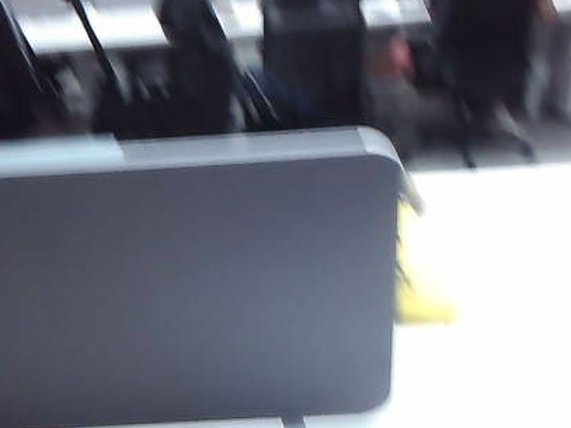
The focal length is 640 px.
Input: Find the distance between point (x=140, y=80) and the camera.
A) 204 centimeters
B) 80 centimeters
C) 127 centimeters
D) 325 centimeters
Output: D
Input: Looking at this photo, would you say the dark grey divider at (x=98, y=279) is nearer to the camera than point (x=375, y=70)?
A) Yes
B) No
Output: A
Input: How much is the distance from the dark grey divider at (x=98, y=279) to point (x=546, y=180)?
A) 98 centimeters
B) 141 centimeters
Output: A
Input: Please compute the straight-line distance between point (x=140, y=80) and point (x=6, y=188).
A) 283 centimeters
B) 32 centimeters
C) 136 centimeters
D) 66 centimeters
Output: A
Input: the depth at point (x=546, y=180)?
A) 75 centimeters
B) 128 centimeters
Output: B
